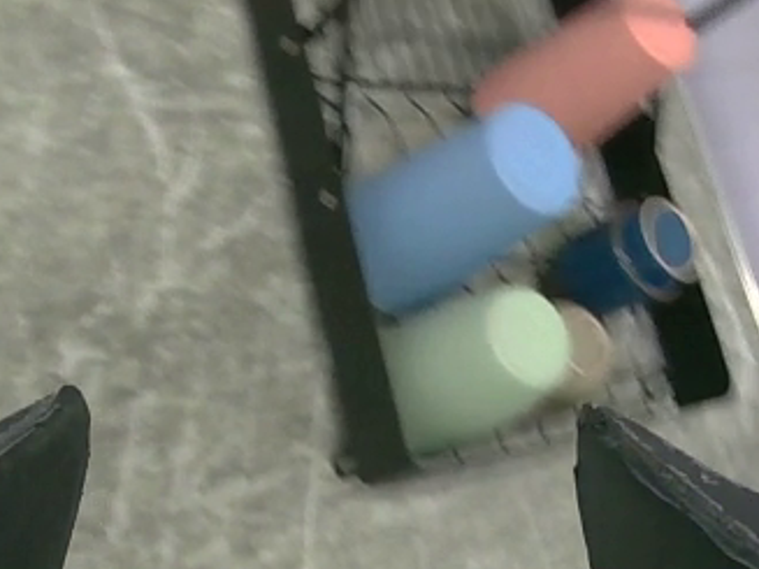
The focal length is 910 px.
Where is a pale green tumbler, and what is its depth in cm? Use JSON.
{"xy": [474, 363], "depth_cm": 43.9}
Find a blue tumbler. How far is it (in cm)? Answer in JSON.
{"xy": [449, 212], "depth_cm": 45.6}
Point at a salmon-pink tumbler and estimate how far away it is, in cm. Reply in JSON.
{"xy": [588, 75], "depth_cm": 55.7}
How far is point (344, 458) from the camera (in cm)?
51.7
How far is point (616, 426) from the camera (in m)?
0.130
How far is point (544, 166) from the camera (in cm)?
45.2
